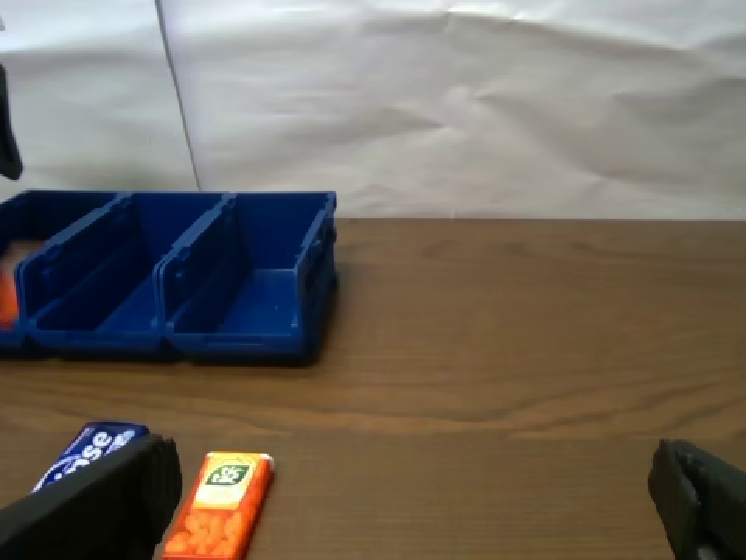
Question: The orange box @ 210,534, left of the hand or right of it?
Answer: Left

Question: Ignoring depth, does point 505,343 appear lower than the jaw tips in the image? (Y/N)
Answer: N

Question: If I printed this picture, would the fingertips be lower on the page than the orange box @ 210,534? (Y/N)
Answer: N

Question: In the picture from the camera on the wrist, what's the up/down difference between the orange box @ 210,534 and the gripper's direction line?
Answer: Down 0.153 m

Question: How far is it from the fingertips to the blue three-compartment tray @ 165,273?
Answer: 0.305 m

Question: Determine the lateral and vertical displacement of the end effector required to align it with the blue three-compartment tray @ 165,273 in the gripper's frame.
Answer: Left 0.179 m; down 0.083 m

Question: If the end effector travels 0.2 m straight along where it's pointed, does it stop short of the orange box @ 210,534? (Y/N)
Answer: N

